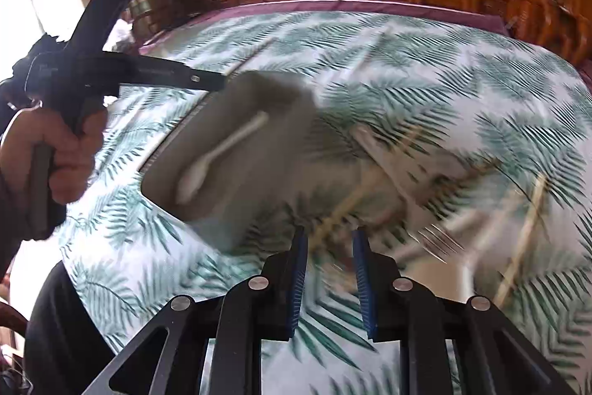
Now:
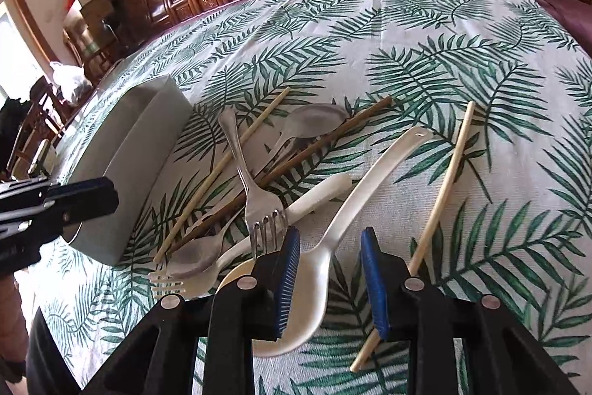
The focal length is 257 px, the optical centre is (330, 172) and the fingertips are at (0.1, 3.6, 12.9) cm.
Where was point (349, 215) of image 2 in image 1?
[481, 238]
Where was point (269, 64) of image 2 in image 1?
[392, 95]
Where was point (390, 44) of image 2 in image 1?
[489, 109]
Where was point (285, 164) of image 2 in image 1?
[430, 193]
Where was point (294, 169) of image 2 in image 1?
[435, 198]
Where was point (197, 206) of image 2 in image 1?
[348, 211]
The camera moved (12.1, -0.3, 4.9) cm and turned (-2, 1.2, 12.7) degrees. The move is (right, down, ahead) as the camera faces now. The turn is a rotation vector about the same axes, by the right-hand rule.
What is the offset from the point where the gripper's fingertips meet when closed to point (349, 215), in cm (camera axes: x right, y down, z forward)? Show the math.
Same point in image 1: (481, 238)
Lens distortion: too large to triangulate
Estimated depth: about 13.9 cm
Right of the camera = (x - centre x) * depth / focal length = (349 - 330) * 13.9 / 257 = 1.0 cm
Down from the camera = (y - centre y) * depth / focal length = (215 - 172) * 13.9 / 257 = 2.3 cm
Offset = (right, down, depth) - fingertips = (1.0, 2.3, 13.9) - (0.1, 3.6, 12.9) = (0.9, -1.3, 1.0) cm
Between the fingers? maybe
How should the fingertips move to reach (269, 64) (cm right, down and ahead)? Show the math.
Same point in image 1: (392, 95)
Lens distortion: too large to triangulate
Estimated depth: about 27.5 cm
Right of the camera: about -7.1 cm
Down from the camera: about -12.4 cm
Offset = (right, down, depth) - fingertips = (-7.1, -12.4, 27.5) - (0.1, 3.6, 12.9) = (-7.2, -16.0, 14.6) cm
Between the fingers? no
